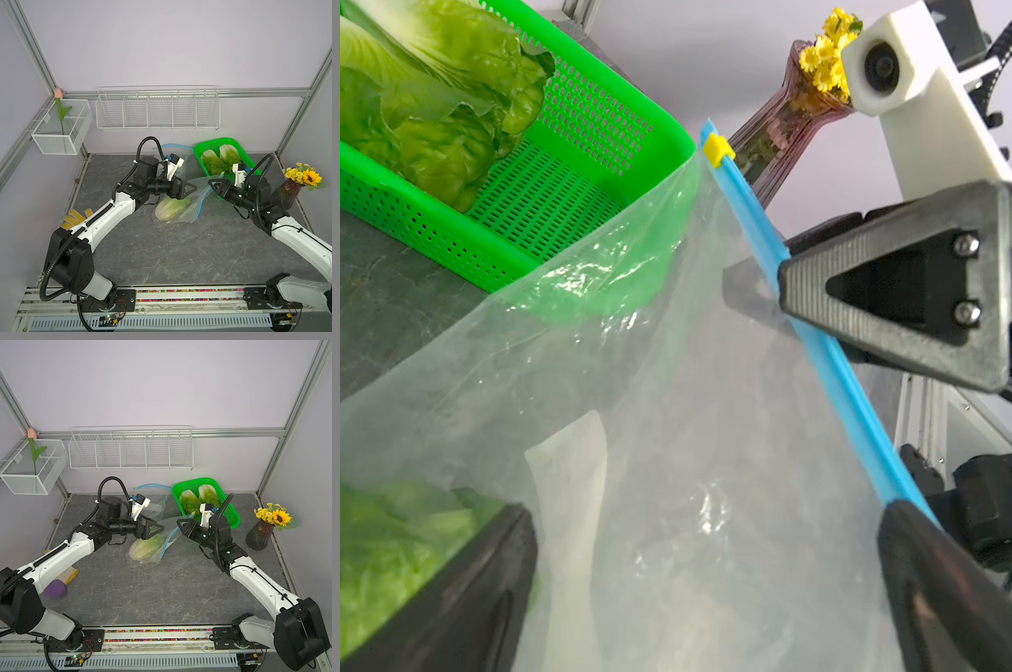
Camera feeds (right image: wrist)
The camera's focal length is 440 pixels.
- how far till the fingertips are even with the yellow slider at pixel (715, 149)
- 11.9 centimetres
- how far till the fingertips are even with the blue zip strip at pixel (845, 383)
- 4.0 centimetres
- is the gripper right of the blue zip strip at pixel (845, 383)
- No
